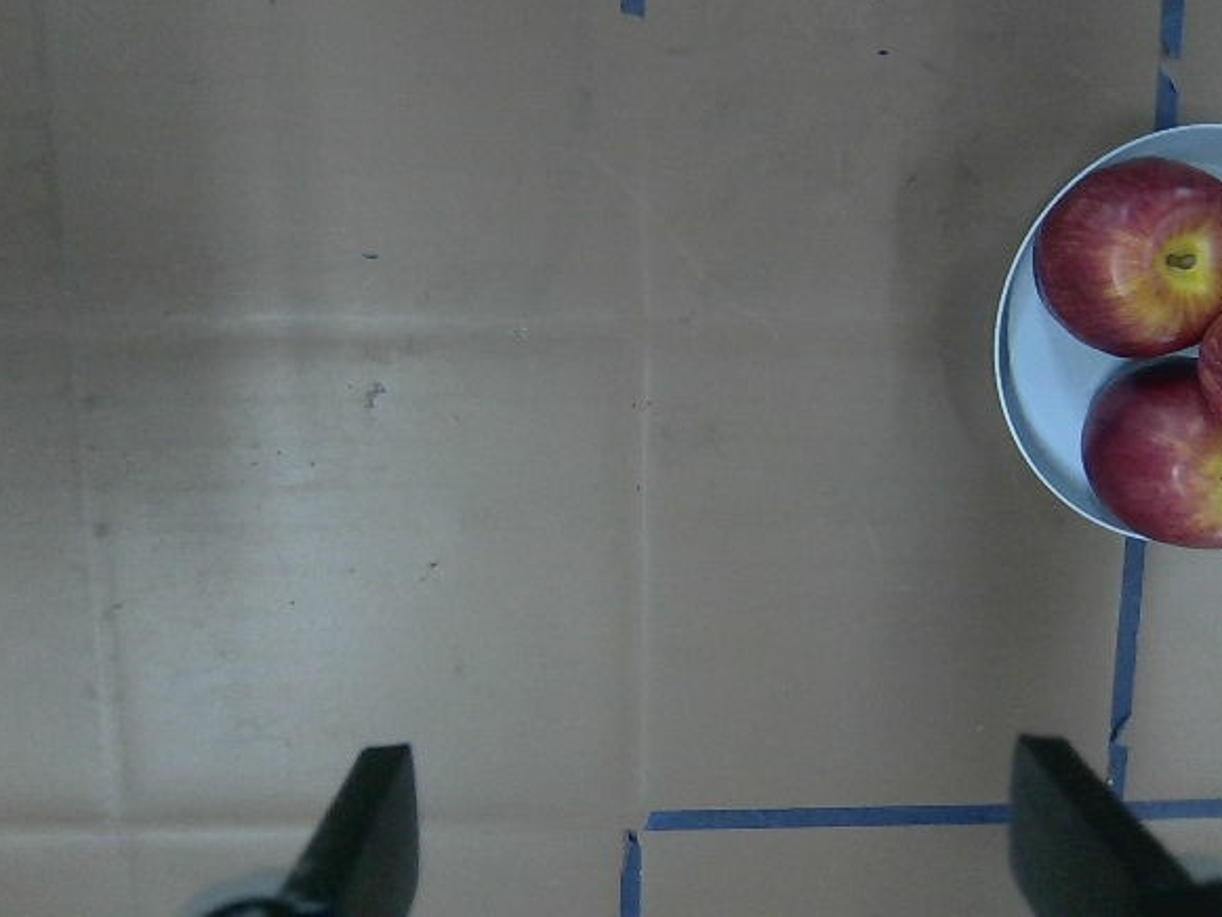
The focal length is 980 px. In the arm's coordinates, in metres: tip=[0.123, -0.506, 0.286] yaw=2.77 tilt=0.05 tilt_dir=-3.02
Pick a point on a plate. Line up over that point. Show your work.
Plate: pixel (1025, 400)
Where the gripper would land: (641, 490)
Offset right in the picture ≈ 0.171 m
Offset up in the picture ≈ 0.039 m
Picture right, in the arm's axes = (cos(yaw), sin(yaw)) = (cos(2.77), sin(2.77)) = (-0.932, 0.363)
Picture up, in the arm's axes = (-sin(yaw), cos(yaw)) = (-0.363, -0.932)
Move = offset right × picture right + offset up × picture up = 0.171 × (-0.932, 0.363) + 0.039 × (-0.363, -0.932) = (-0.174, 0.026) m
New position = tip + move = (0.123, -0.506) + (-0.174, 0.026) = (-0.051, -0.480) m
Distance to move = √((-0.174)² + 0.026²) = 0.176 m
Lined up before moving (within 0.02 m)? 0.176 ≥ 0.02, so no
